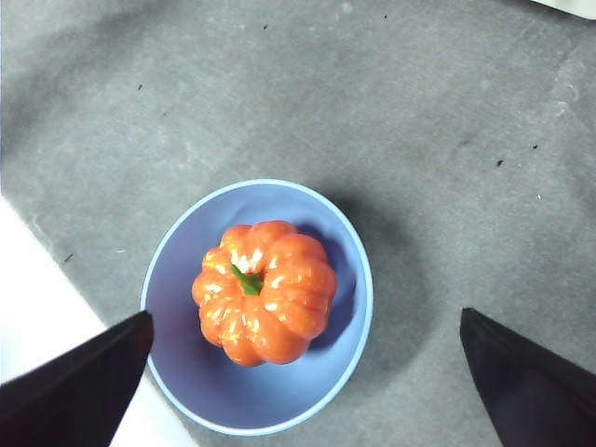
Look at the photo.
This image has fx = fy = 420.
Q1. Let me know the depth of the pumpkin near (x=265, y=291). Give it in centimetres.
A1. ~22 cm

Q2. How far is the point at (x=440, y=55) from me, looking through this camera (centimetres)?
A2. ~29 cm

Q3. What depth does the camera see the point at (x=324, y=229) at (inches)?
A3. ~10 in

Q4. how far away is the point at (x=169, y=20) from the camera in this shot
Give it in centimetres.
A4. ~38 cm

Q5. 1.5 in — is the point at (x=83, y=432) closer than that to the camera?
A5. No

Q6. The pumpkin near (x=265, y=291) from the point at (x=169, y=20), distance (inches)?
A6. ~12 in

